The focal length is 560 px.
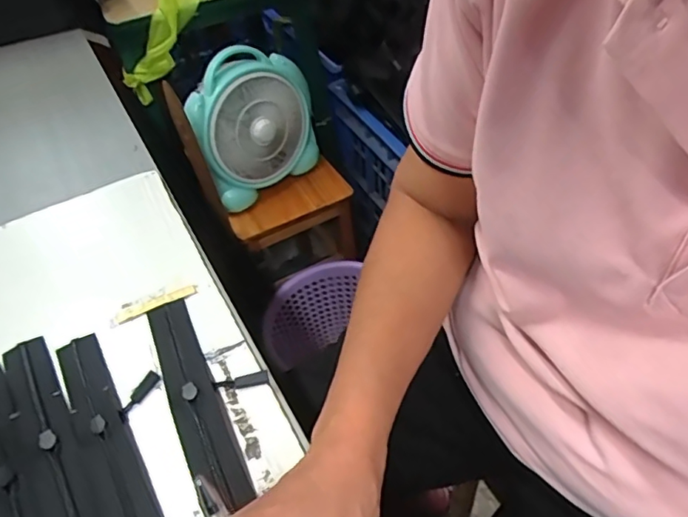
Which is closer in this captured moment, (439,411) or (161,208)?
(439,411)

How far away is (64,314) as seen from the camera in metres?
0.619

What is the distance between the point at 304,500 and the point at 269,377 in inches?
5.19

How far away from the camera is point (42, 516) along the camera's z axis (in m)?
0.338

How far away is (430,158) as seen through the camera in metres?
0.365

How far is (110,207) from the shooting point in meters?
0.572

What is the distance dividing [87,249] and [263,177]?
450 mm

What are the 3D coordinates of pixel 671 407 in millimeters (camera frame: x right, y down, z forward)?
(148, 67, 252)

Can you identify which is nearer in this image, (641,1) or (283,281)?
(641,1)

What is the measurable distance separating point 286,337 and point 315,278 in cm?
12.9

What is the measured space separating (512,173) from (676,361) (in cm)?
11.3

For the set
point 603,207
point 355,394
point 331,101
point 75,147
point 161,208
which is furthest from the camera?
point 331,101

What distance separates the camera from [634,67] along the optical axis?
18.8 centimetres

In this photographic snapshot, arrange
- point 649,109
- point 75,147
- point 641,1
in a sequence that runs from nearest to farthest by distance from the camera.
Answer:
1. point 641,1
2. point 649,109
3. point 75,147

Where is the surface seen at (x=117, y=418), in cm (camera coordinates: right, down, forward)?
(-15.3, 10.9, 37.9)

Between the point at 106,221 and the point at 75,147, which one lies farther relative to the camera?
the point at 75,147

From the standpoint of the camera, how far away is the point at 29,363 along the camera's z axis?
0.424m

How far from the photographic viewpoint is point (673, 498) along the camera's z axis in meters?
0.316

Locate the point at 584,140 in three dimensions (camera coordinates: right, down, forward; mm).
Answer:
(104, -51, 240)

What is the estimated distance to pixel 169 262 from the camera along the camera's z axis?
2.155 ft

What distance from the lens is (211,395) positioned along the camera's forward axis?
0.389 metres

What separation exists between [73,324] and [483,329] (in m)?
0.460

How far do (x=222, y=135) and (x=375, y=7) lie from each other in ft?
2.642
